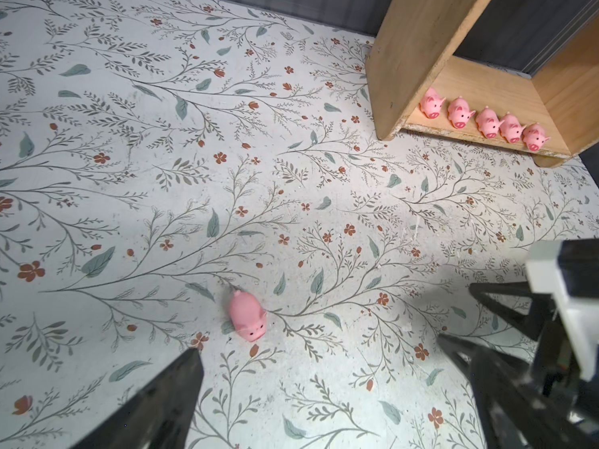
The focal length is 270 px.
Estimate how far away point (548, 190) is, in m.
0.568
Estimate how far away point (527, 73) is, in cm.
80.6
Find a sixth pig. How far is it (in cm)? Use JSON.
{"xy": [248, 316], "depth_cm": 27.0}
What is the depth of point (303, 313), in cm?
31.3
